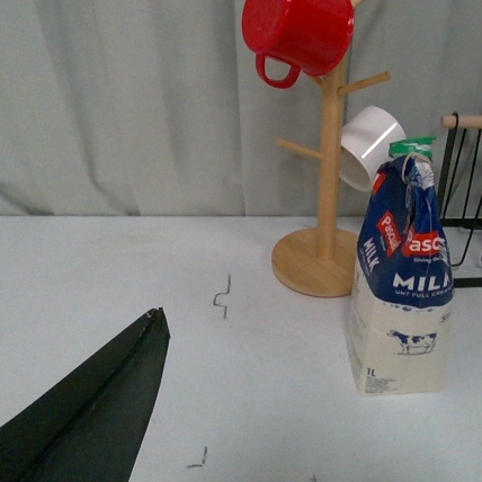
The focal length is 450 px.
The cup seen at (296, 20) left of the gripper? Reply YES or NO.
YES
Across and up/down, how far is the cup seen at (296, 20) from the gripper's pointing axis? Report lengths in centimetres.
left 1.3 cm, up 2.9 cm
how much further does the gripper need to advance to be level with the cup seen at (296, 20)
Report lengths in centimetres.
~29.4 cm
